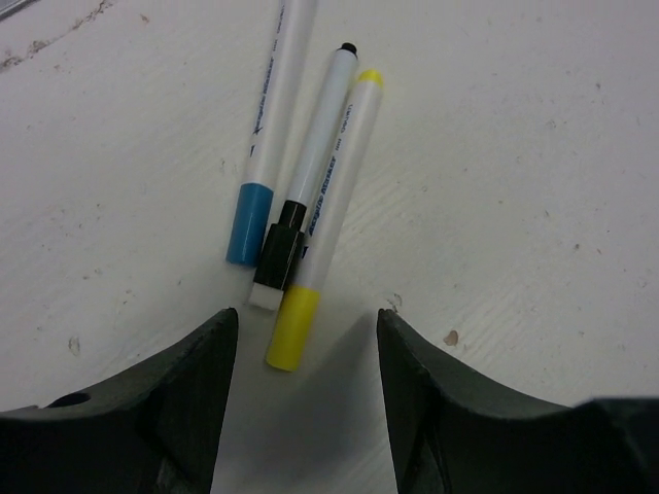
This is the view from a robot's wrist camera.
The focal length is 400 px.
(1) Could you tell me how far apart the spot at pixel <26, 131> and the spot at pixel <203, 54> really are?
Solution: 73 millimeters.
(2) Need depth of the spot at pixel <26, 131> from the camera.
Solution: 149 millimeters.
(3) farther from camera: the spot at pixel <613, 227> than the spot at pixel <448, 479>? True or false?
Solution: True.
(4) distance camera the spot at pixel <582, 169>
Solution: 181 millimeters.
(5) the depth at the spot at pixel <520, 72>?
Solution: 182 millimeters.
(6) Find the distance between the spot at pixel <600, 242> and the camera.
Solution: 178 millimeters.
